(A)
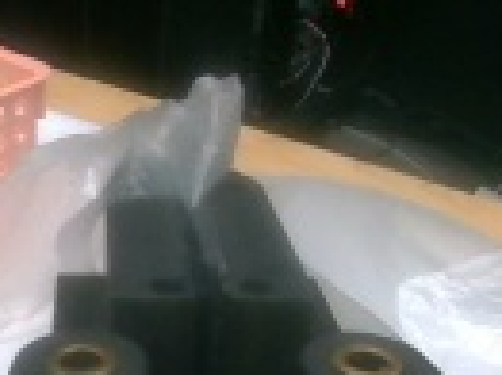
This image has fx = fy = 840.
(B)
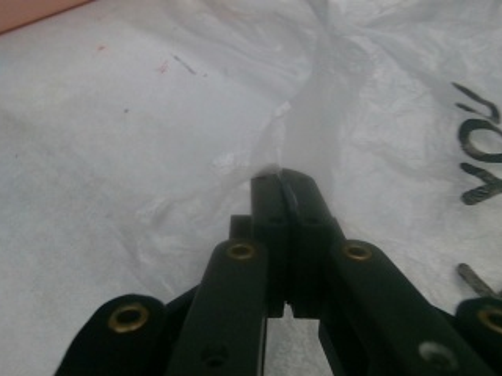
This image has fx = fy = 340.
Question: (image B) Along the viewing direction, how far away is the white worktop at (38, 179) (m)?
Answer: 0.15 meters

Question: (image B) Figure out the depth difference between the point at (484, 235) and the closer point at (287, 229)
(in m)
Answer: 0.05 meters

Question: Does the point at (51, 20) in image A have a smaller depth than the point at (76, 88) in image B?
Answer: Nope

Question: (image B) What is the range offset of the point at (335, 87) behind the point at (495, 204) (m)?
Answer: 0.05 meters

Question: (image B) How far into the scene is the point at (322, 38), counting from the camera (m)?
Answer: 0.21 meters

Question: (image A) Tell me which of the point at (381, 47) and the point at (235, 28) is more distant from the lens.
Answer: The point at (381, 47)

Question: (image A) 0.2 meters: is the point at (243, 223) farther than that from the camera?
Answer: Nope

